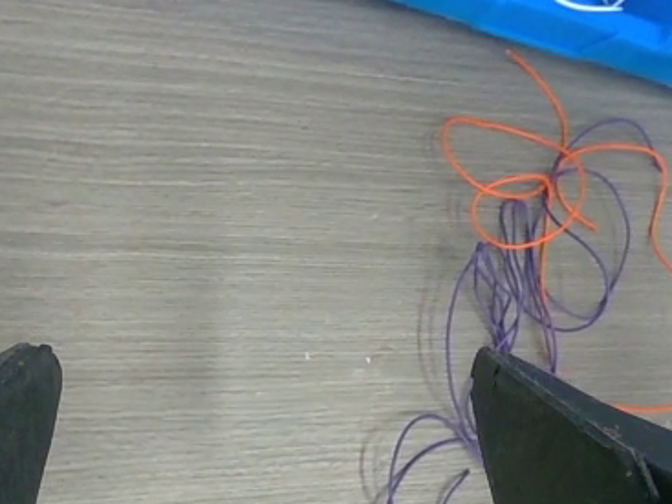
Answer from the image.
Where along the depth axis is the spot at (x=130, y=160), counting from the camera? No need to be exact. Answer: approx. 35 centimetres
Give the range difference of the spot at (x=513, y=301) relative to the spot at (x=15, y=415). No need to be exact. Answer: approx. 30 centimetres
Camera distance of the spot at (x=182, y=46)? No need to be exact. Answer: approx. 37 centimetres
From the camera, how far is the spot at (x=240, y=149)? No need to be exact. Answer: approx. 38 centimetres
